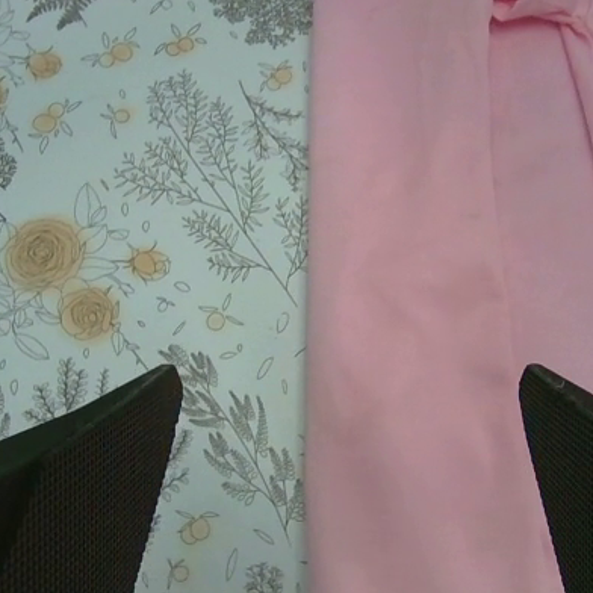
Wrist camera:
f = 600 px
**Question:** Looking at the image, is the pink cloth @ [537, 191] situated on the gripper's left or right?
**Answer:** right

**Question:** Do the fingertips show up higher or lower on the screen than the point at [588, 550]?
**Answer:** Higher

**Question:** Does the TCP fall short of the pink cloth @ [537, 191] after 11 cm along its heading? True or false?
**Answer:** True

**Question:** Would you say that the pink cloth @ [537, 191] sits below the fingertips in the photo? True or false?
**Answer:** False

